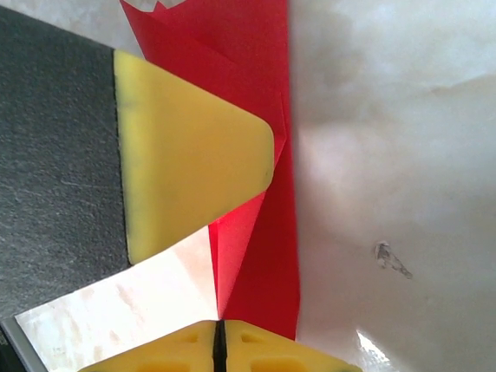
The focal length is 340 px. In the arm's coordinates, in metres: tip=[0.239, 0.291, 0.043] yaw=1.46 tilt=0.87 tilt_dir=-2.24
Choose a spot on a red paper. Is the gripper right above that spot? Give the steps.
Red paper: at (224, 43)
Spot straight below the gripper: (285, 310)
Gap right in the picture ≈ -0.025 m
Gap up in the picture ≈ 0.097 m
Picture right, in the arm's axes = (cos(yaw), sin(yaw)) = (cos(1.46), sin(1.46)) = (0.111, 0.994)
Picture up, in the arm's axes = (-sin(yaw), cos(yaw)) = (-0.994, 0.111)
Move = gap right × picture right + gap up × picture up = -0.025 × (0.111, 0.994) + 0.097 × (-0.994, 0.111) = (-0.099, -0.014) m
Goal = tip + move = (0.239, 0.291) + (-0.099, -0.014) = (0.140, 0.277) m
Distance to move = √((-0.099)² + (-0.014)²) = 0.100 m
Lined up (within 0.02 m)? 0.100 ≥ 0.02, so no
